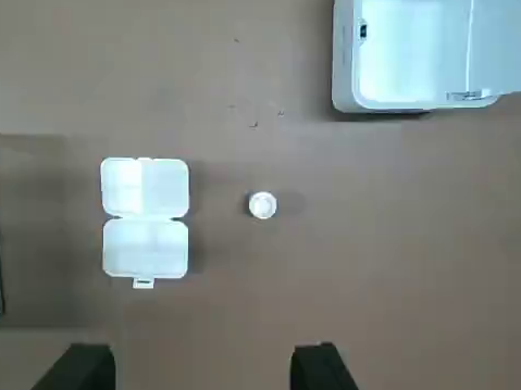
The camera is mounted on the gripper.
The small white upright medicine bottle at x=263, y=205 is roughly 1.3in across.
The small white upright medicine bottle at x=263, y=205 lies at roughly 20.0in from the camera.
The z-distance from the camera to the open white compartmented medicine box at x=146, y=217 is 21.3in.
